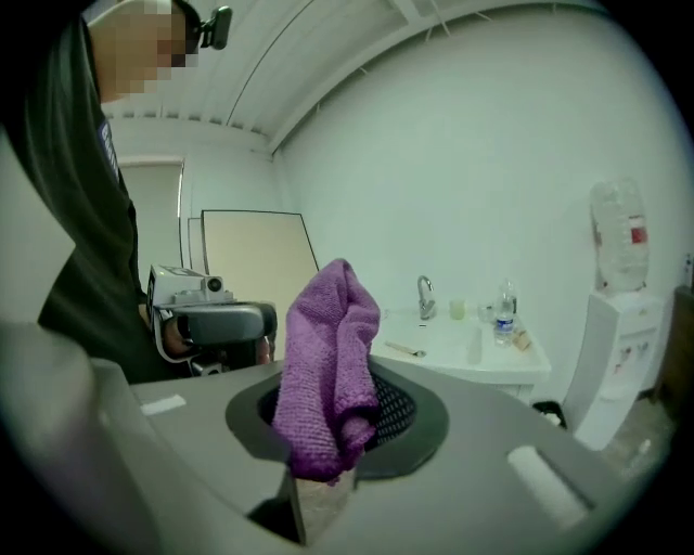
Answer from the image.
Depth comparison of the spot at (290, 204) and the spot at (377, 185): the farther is the spot at (290, 204).
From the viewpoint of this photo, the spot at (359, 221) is 1.15 metres away.
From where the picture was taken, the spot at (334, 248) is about 1.35 metres away.
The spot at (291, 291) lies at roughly 1.30 metres from the camera.
